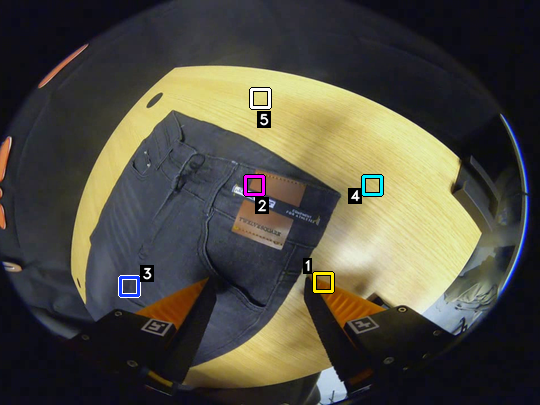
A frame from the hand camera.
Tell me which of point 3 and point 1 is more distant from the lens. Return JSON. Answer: {"answer": "point 3"}
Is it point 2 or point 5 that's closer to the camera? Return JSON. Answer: {"answer": "point 2"}
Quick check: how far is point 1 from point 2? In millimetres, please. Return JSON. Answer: {"answer_mm": 106}
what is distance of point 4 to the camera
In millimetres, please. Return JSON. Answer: {"answer_mm": 140}
